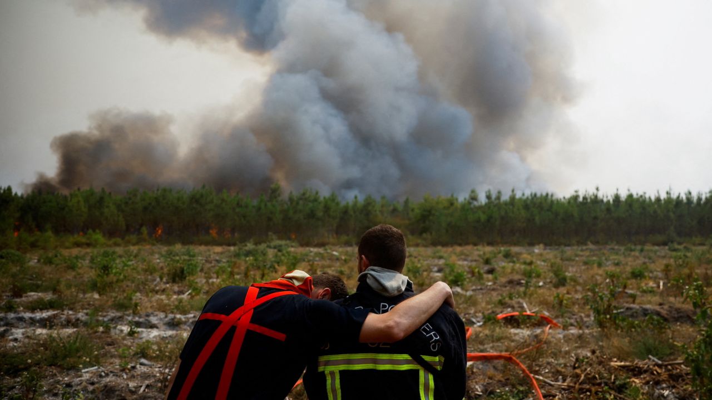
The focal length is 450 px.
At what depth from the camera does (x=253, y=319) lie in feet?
7.55

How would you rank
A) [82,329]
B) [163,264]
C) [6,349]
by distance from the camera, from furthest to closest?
[163,264]
[82,329]
[6,349]

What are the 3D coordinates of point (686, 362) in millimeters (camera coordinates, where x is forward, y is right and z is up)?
(4738, 3440, -1695)

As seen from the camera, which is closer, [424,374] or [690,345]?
[424,374]

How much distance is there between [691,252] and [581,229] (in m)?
26.1

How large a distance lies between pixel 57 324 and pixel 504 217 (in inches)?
1859

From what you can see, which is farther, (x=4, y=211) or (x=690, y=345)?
(x=4, y=211)

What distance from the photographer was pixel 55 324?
7.59 metres

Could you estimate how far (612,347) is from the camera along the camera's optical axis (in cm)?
597

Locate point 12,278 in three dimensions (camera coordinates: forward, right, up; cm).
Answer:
(1076, -813, -186)

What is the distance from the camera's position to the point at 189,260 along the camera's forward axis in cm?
1474

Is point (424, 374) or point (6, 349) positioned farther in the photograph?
point (6, 349)

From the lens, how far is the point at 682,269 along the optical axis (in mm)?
14344

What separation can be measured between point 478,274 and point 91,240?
33.0m

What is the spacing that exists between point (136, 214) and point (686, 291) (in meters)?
51.7

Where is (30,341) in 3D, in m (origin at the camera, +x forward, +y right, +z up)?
(6.20, -4.44, -1.94)

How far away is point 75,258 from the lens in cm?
1559

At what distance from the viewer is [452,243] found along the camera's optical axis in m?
46.0

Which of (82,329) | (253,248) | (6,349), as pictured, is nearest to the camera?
(6,349)

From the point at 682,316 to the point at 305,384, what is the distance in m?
8.56

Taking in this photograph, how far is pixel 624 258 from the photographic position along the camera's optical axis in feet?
73.0

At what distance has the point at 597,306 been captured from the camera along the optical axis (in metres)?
7.53

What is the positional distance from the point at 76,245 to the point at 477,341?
118 feet
